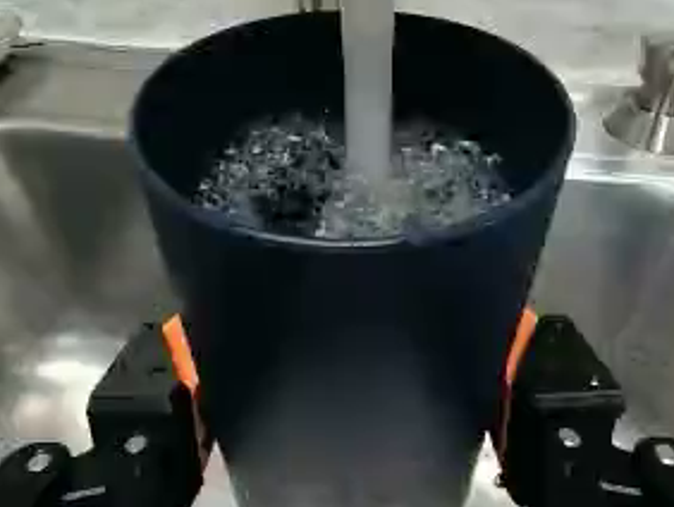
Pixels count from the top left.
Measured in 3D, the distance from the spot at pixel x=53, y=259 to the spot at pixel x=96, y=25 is 188 mm.
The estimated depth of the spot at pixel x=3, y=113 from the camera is 379 mm.
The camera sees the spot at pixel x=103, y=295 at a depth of 439 mm.
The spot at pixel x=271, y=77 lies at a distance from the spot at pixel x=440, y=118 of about 44 mm.
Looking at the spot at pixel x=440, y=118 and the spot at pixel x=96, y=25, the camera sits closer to the spot at pixel x=440, y=118.
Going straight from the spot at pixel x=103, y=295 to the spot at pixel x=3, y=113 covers 146 mm.
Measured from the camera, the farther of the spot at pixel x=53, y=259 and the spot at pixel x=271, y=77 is the spot at pixel x=53, y=259.
